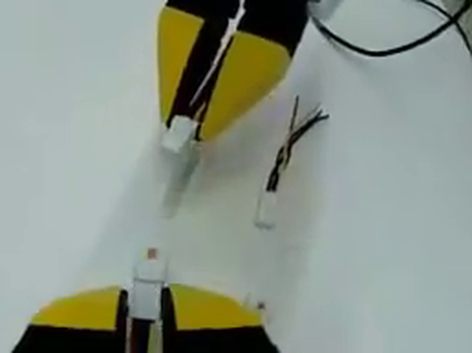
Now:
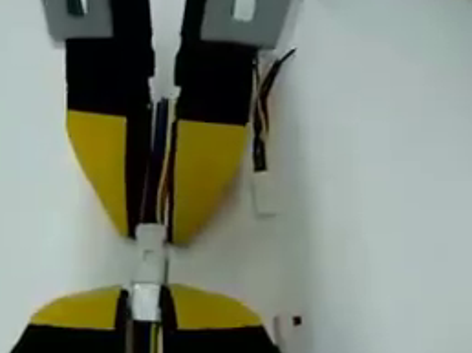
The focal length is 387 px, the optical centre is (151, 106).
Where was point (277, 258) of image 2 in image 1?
[261, 258]
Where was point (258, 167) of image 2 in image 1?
[270, 188]
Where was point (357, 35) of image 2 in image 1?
[385, 118]
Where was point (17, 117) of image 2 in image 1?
[94, 97]
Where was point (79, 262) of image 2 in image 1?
[108, 212]
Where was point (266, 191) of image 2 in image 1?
[270, 205]
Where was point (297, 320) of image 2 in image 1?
[261, 309]
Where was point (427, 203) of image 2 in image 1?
[397, 260]
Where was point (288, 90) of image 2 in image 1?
[313, 142]
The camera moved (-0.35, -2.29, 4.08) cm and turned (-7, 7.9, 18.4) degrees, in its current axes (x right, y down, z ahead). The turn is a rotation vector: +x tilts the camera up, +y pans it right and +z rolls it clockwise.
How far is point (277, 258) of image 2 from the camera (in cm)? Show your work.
In image 1: (261, 258)
Lens distortion: too large to triangulate
Depth by eye ≈ 12.5 cm
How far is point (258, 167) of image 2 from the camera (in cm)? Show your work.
In image 1: (270, 188)
Lens distortion: too large to triangulate
Depth by eye ≈ 14.7 cm
